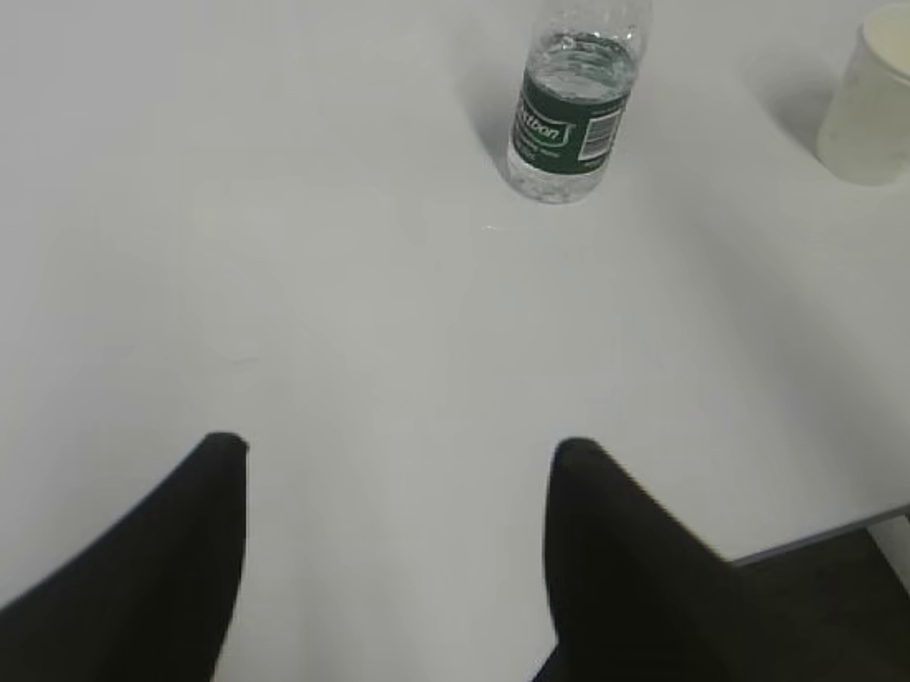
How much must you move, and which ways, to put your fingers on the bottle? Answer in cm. Roughly 8.6cm to the right, 2.0cm up and 31.2cm forward.
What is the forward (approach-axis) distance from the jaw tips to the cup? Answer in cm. 35.2cm more.
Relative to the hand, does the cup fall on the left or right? Easy: right.
